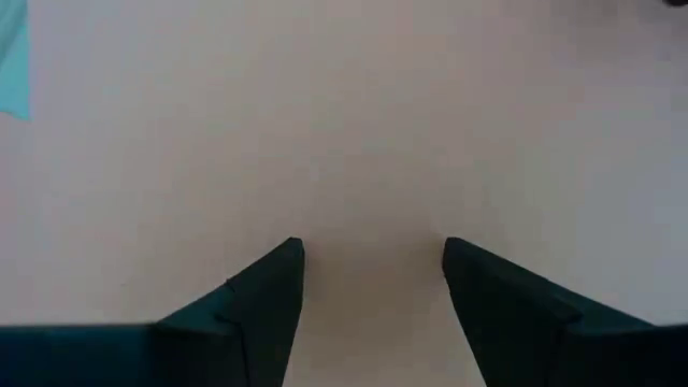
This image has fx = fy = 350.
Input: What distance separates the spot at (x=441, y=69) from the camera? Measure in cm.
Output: The camera is 11.4 centimeters from the spot at (x=441, y=69).
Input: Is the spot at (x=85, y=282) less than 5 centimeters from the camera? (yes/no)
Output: No
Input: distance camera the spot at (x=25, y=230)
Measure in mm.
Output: 102 millimeters from the camera.
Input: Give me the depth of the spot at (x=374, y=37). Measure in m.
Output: Approximately 0.114 meters.
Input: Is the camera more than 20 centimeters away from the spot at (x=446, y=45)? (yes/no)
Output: No
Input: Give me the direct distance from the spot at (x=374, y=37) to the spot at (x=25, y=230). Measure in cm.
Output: They're about 12.2 centimeters apart.
